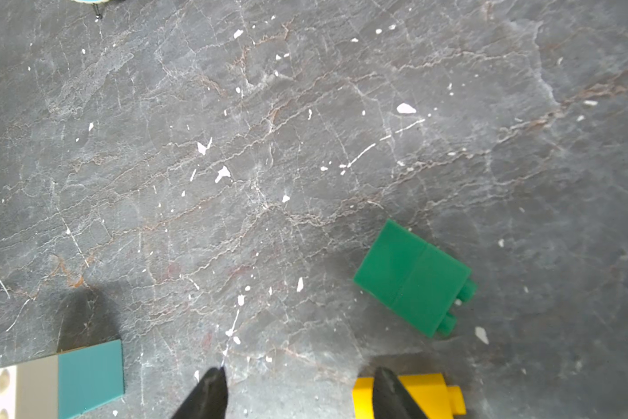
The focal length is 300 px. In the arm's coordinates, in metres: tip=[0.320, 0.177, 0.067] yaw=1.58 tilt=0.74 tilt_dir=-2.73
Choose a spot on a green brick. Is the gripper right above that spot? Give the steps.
Green brick: pixel (412, 281)
Going straight down, the gripper lands at: (342, 344)
Offset right in the image ≈ 0.034 m
Offset up in the image ≈ 0.029 m
Image right, in the arm's axes = (cos(yaw), sin(yaw)) = (cos(1.58), sin(1.58)) = (-0.009, 1.000)
Image up, in the arm's axes = (-sin(yaw), cos(yaw)) = (-1.000, -0.009)
Move = offset right × image right + offset up × image up = 0.034 × (-0.009, 1.000) + 0.029 × (-1.000, -0.009) = (-0.029, 0.034) m
Goal = tip + move = (0.320, 0.177) + (-0.029, 0.034) = (0.291, 0.211) m
Length of the move = √((-0.029)² + 0.034²) = 0.045 m
Lined up (within 0.02 m)? 0.045 ≥ 0.02, so no
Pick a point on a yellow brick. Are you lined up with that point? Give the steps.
Yellow brick: pixel (441, 405)
Going straight down, the gripper lands at: (342, 344)
Offset right in the image ≈ 0.042 m
Offset up in the image ≈ -0.015 m
Image right, in the arm's axes = (cos(yaw), sin(yaw)) = (cos(1.58), sin(1.58)) = (-0.009, 1.000)
Image up, in the arm's axes = (-sin(yaw), cos(yaw)) = (-1.000, -0.009)
Move = offset right × image right + offset up × image up = 0.042 × (-0.009, 1.000) + (-0.015) × (-1.000, -0.009) = (0.015, 0.042) m
Goal = tip + move = (0.320, 0.177) + (0.015, 0.042) = (0.335, 0.219) m
Length of the move = √(0.015² + 0.042²) = 0.045 m
Lined up (within 0.02 m)? 0.045 ≥ 0.02, so no
